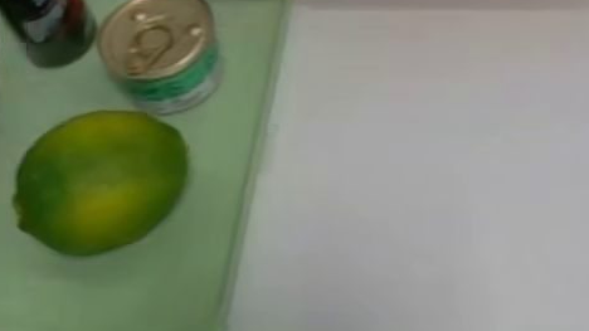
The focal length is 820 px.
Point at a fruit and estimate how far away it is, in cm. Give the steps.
Position in the image: (102, 174)
Opposite edges: (16, 183), (184, 183)
Apparent size = 184 − 16 = 168 px
Real size ≈ 7.7 cm
Distance = focal length × real size / apparent size = 820 × 7.7 / 168 = 37.6 cm
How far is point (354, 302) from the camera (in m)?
0.366
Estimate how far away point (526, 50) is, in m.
0.429
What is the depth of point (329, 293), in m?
0.371
